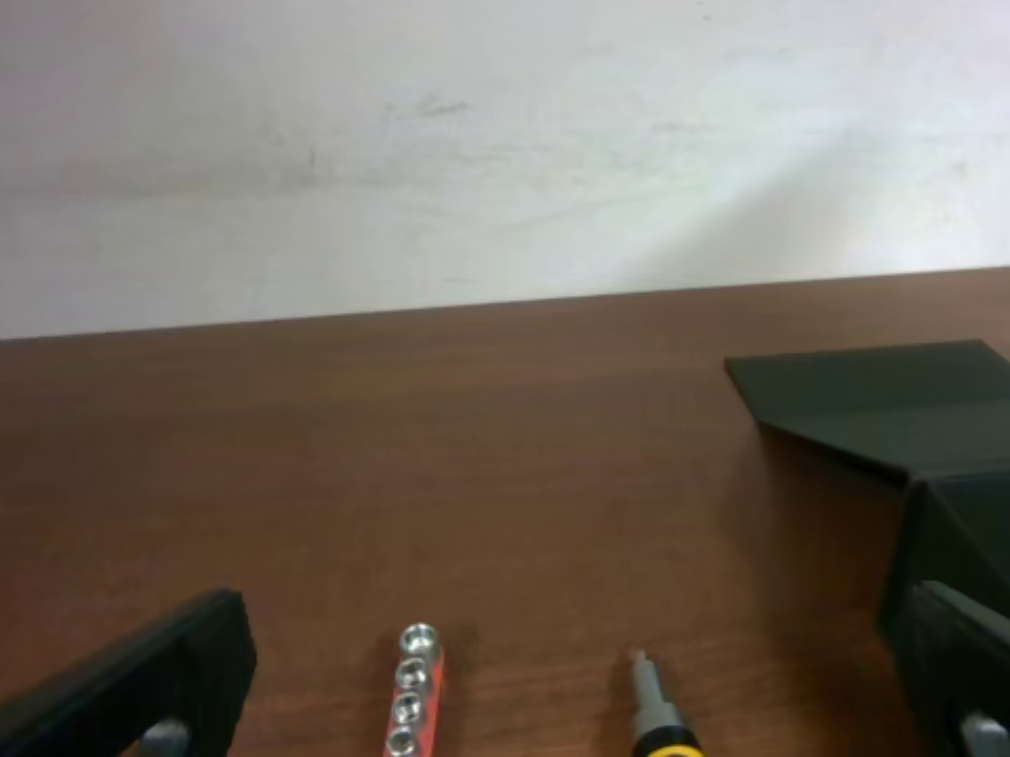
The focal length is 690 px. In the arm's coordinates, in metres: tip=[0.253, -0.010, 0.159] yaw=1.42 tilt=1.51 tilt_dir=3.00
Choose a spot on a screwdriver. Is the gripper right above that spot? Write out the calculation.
Screwdriver: at (663, 724)
Where the gripper would land: below the picture
Gap right in the picture ≈ 0.027 m
Gap up in the picture ≈ 0.083 m
Picture right, in the arm's axes = (cos(yaw), sin(yaw)) = (cos(1.42), sin(1.42)) = (0.150, 0.989)
Picture up, in the arm's axes = (-sin(yaw), cos(yaw)) = (-0.989, 0.150)
Move = gap right × picture right + gap up × picture up = 0.027 × (0.150, 0.989) + 0.083 × (-0.989, 0.150) = (-0.078, 0.039) m
Target = tip + move = (0.253, -0.010) + (-0.078, 0.039) = (0.175, 0.029) m
Distance to move = √((-0.078)² + 0.039²) = 0.087 m
Lined up (within 0.02 m)? 0.087 ≥ 0.02, so no
